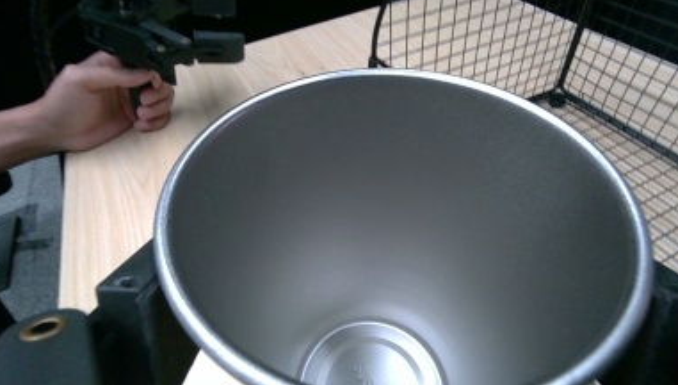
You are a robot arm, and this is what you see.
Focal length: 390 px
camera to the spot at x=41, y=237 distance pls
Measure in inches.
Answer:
47.6 inches.
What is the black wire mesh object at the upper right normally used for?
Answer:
Holding or storing things
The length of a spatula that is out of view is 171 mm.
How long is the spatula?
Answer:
171 mm
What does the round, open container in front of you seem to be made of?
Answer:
Metal, probably stainless steel
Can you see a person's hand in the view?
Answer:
Yes, at the upper left
